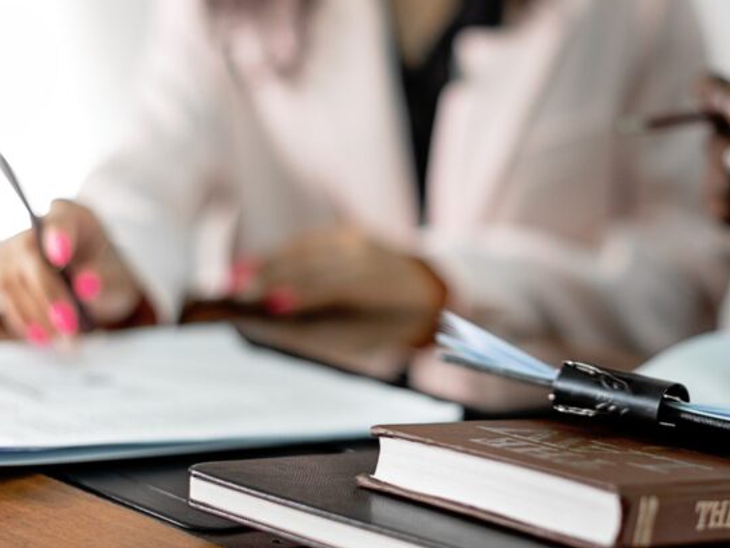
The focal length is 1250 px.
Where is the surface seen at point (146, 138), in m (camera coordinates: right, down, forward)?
(-0.31, -0.19, 1.82)

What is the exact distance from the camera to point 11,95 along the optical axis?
1.49 metres

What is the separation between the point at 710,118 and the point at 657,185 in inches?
31.1

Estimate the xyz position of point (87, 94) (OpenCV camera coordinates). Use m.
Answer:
(-0.57, -0.37, 2.65)

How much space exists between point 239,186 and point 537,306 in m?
0.50

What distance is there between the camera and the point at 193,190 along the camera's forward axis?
5.99 feet

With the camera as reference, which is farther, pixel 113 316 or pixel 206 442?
pixel 113 316

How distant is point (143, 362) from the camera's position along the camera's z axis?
887 mm

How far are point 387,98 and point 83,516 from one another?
129cm

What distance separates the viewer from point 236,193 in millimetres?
1867

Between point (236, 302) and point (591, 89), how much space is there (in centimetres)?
60

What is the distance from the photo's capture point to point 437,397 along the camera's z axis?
2.67 feet

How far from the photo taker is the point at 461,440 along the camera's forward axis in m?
0.45

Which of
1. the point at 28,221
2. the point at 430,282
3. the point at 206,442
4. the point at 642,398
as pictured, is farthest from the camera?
the point at 430,282

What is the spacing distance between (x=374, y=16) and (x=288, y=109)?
0.18 metres

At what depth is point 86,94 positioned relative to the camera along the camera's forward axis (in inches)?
104

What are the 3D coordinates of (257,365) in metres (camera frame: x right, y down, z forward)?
(-0.07, 0.06, 0.89)

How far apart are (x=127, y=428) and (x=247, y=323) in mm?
736

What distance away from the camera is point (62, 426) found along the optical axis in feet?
2.17

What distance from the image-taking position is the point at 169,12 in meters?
1.89

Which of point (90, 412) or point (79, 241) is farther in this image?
point (79, 241)

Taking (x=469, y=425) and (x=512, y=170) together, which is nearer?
(x=469, y=425)

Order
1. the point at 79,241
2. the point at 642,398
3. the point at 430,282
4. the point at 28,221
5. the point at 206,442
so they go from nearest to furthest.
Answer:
the point at 642,398 → the point at 206,442 → the point at 28,221 → the point at 79,241 → the point at 430,282
